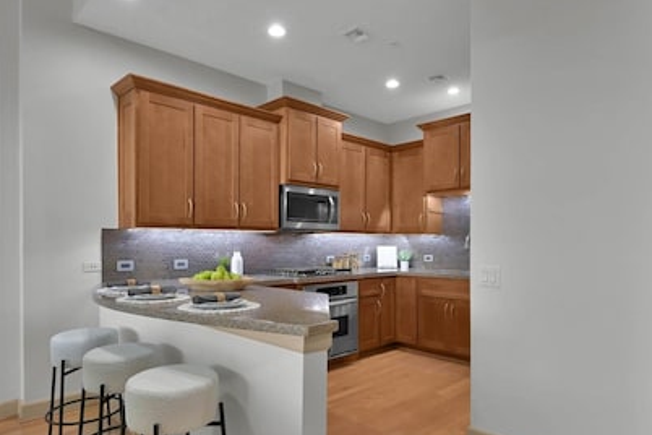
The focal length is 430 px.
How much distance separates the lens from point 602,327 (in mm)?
2079

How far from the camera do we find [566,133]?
2253mm

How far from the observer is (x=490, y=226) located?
2.51m

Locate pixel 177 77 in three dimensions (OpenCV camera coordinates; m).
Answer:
(-1.30, -1.21, 3.83)

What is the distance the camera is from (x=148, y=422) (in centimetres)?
152

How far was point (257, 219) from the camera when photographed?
406cm

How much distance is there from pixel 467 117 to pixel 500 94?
206 cm

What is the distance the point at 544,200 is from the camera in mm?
2312

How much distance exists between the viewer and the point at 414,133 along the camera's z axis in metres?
5.77

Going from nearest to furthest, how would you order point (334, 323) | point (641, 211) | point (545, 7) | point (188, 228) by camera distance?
1. point (334, 323)
2. point (641, 211)
3. point (545, 7)
4. point (188, 228)

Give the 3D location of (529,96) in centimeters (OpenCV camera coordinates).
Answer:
(110, -64, 240)

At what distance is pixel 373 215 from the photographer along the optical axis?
17.5 ft

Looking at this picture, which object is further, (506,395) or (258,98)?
(258,98)

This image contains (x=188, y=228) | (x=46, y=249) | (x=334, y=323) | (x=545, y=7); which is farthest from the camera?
(x=188, y=228)

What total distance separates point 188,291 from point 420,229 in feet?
10.7

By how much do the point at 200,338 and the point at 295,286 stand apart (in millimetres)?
1949

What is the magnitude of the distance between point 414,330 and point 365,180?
185cm

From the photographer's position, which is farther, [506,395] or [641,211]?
[506,395]

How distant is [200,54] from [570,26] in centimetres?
282

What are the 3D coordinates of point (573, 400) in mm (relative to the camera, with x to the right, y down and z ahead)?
(1261, 936, 2135)

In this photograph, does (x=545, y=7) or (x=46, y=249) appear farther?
(x=46, y=249)

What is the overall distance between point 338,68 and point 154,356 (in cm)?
307

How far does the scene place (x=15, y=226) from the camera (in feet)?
9.69
